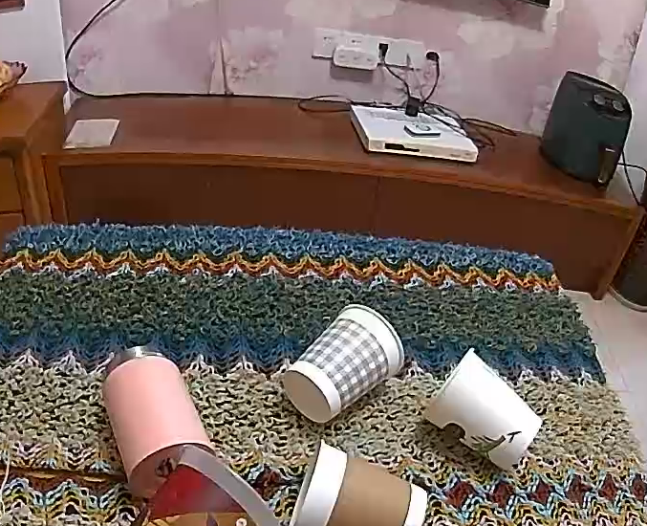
Estimate how far from the lens the surface at [450, 51] is.
1) 3.36 meters
2) 1.75 meters
3) 0.91 meters
2
Tell me how far into the scene the surface at [601, 127] sits, measured from the camera.
1) 13.55 meters
2) 3.27 meters
3) 6.65 meters
4) 1.60 meters
4
Between the surface at [111, 351] and the surface at [95, 44], which is nearer the lens?
1) the surface at [95, 44]
2) the surface at [111, 351]
2
